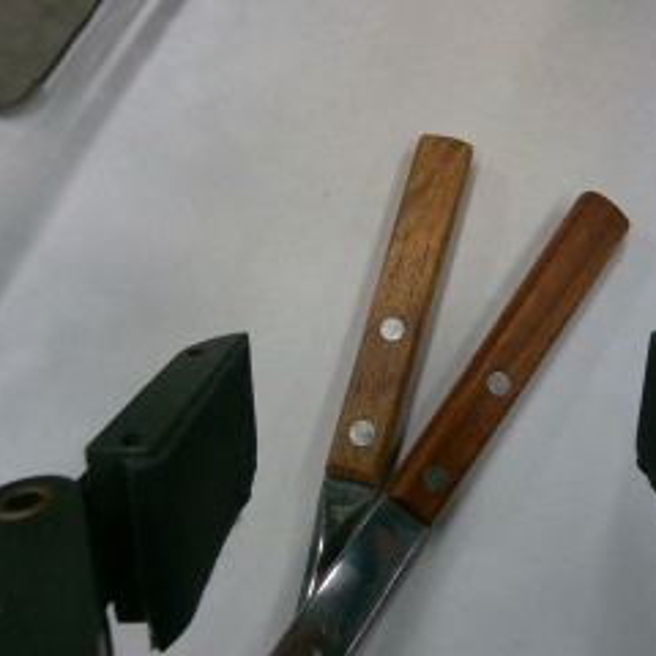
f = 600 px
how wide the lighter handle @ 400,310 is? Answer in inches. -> 0.6 inches
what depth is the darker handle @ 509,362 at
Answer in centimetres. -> 14.5 centimetres
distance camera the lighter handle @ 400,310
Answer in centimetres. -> 14.9 centimetres
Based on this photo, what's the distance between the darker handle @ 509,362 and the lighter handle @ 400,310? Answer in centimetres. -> 3.0 centimetres
